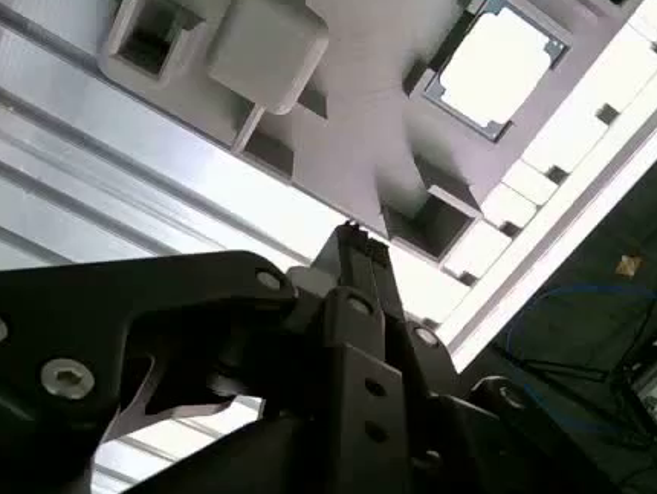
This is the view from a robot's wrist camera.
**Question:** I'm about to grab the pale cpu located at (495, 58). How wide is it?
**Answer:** 43mm

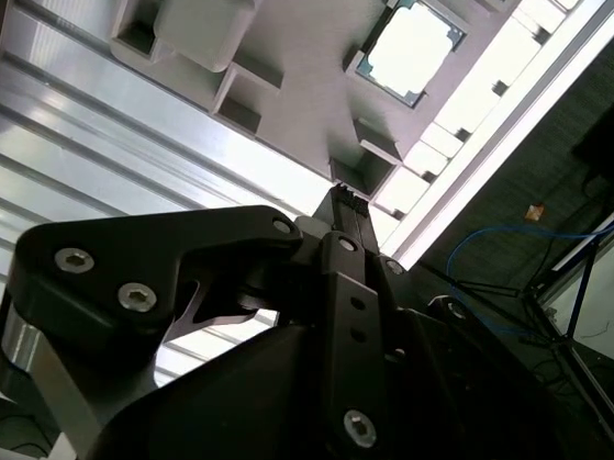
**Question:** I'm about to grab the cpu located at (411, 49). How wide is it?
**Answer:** 44mm

